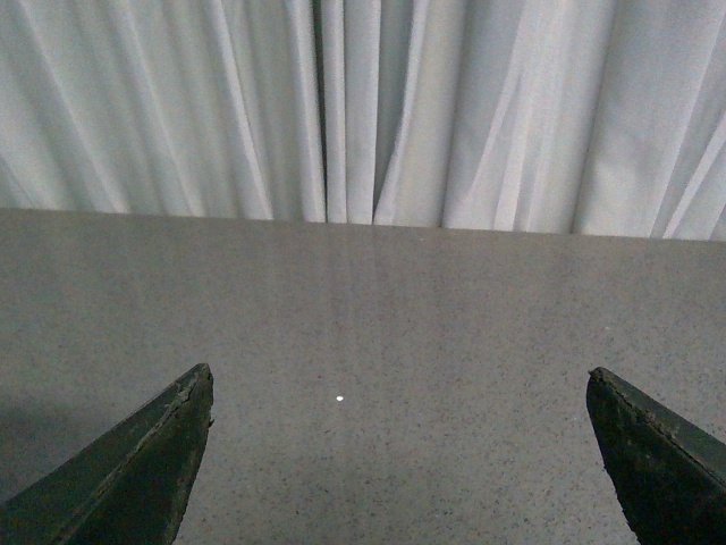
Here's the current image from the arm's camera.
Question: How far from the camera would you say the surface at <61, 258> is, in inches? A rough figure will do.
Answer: 25 in.

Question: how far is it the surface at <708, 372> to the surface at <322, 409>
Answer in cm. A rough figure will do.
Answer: 36 cm.

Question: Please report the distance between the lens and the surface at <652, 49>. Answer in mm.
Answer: 497 mm.

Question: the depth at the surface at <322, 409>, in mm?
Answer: 396 mm.

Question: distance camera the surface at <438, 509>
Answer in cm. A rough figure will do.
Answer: 32 cm.

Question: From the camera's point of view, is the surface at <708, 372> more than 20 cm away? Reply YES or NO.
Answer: YES.

